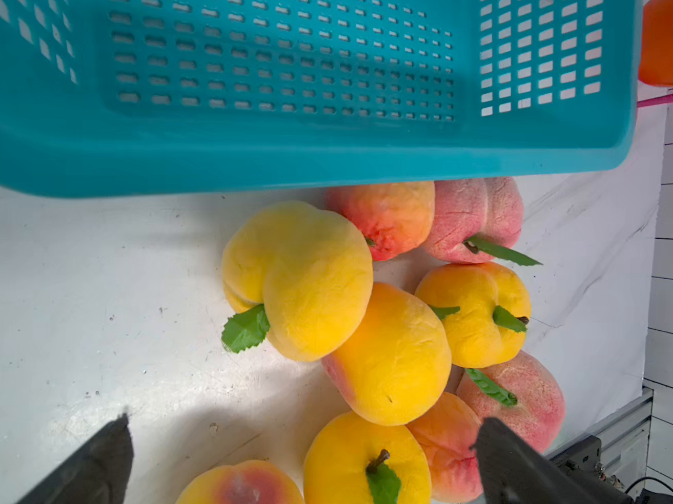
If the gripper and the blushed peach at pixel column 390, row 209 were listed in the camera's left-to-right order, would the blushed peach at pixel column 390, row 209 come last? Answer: yes
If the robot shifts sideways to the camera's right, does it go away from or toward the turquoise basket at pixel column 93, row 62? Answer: away from
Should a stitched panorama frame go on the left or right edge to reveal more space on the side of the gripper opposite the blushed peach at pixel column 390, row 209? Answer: left
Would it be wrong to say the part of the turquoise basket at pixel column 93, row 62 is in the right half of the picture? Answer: yes
